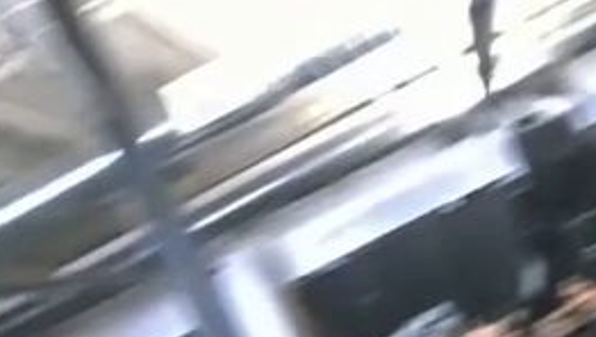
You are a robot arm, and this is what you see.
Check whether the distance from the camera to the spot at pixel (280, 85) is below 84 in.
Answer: No.
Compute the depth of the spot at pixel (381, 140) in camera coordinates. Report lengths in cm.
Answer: 463.4
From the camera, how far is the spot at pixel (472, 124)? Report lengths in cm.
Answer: 458.8
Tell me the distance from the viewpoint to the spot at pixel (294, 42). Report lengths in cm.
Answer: 416.0
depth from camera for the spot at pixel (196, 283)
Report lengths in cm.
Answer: 81.8
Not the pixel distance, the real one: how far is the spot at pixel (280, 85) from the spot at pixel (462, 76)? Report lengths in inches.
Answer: 45.4
